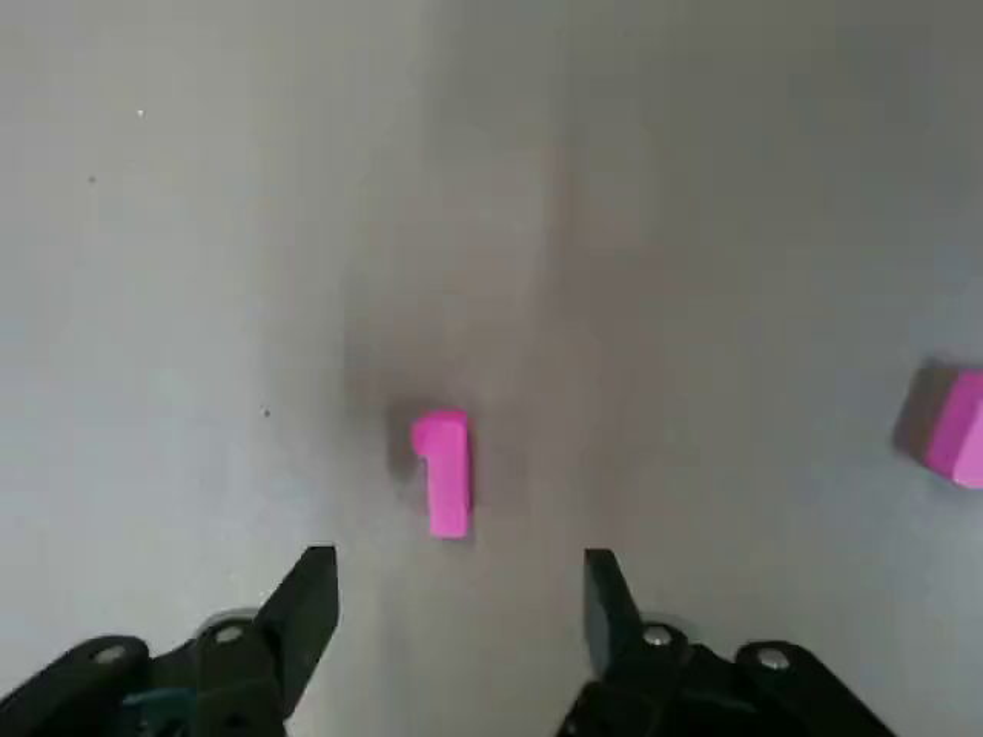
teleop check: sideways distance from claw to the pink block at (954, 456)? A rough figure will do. Right 14 centimetres
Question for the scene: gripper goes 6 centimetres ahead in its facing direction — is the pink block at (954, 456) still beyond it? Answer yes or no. No
